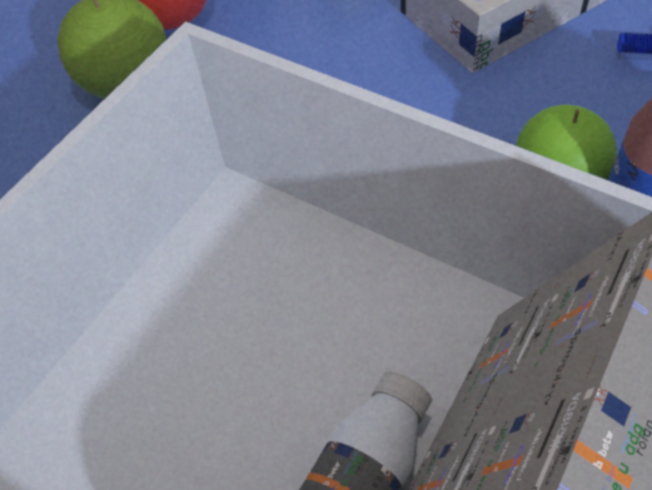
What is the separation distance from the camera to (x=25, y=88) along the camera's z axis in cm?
59.1

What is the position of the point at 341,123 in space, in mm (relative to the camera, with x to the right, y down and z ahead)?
(9, -68, 418)

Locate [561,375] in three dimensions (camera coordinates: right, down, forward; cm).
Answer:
(8.9, 4.9, 27.6)

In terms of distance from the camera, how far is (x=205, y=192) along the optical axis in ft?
1.693

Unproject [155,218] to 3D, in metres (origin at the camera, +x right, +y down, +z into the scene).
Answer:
(-0.108, -0.017, 0.479)

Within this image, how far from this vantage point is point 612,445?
23.2 cm

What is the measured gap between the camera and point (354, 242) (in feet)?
1.587

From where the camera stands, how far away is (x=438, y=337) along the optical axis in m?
0.440

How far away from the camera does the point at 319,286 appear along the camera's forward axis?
1.531 feet

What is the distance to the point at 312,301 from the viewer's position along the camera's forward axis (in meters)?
0.461

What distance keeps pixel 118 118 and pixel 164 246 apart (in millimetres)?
109

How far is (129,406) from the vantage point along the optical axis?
430mm

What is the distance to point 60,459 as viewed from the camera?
41.5cm
